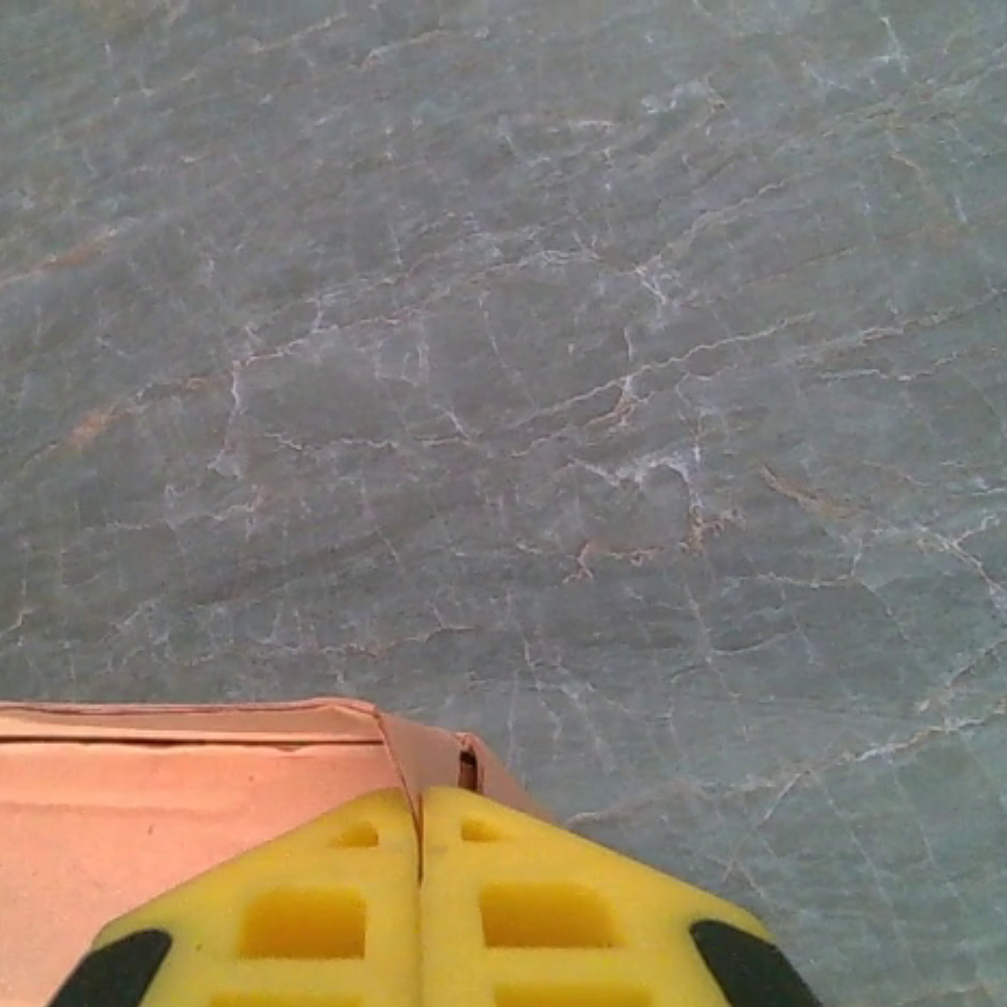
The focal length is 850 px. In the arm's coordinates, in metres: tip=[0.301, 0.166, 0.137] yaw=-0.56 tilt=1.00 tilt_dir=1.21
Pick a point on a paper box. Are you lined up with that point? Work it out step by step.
Paper box: at (46, 843)
Spot straight below the gripper: (582, 913)
Gap right in the picture ≈ -0.065 m
Gap up in the picture ≈ 0.003 m
Picture right, in the arm's axes = (cos(yaw), sin(yaw)) = (cos(-0.56), sin(-0.56)) = (0.847, -0.531)
Picture up, in the arm's axes = (-sin(yaw), cos(yaw)) = (0.531, 0.847)
Move = gap right × picture right + gap up × picture up = -0.065 × (0.847, -0.531) + 0.003 × (0.531, 0.847) = (-0.053, 0.037) m
New position = tip + move = (0.301, 0.166) + (-0.053, 0.037) = (0.248, 0.203) m
Distance to move = √((-0.053)² + 0.037²) = 0.065 m
Lined up (within 0.02 m)? 0.065 ≥ 0.02, so no
